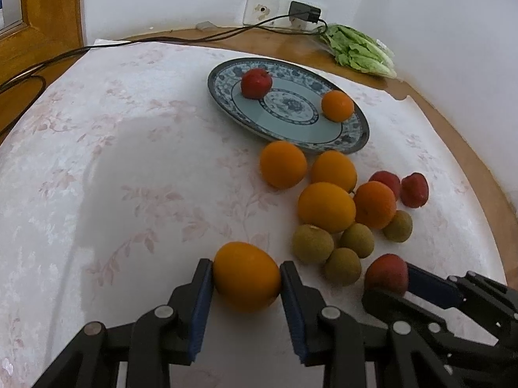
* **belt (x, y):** Belt not found
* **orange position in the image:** <247, 276>
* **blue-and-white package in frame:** No
